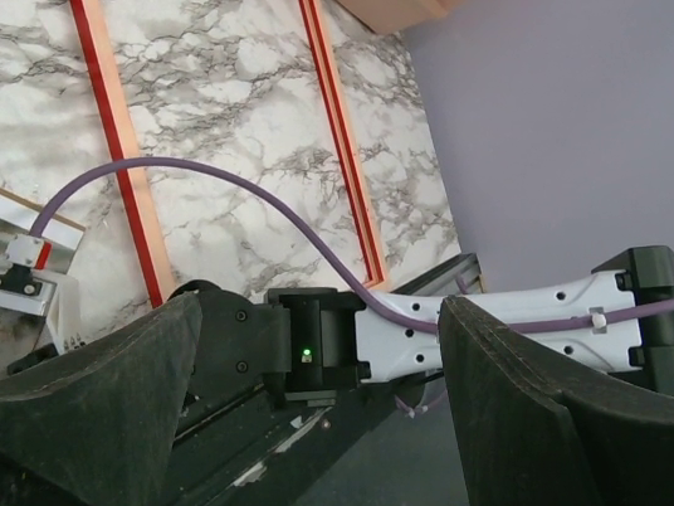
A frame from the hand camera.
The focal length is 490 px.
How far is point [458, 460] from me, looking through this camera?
0.779 m.

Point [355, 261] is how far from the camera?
0.661 m.

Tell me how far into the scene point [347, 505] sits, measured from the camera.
0.578 m.

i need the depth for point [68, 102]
0.403 m.

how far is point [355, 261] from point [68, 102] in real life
0.381 m.

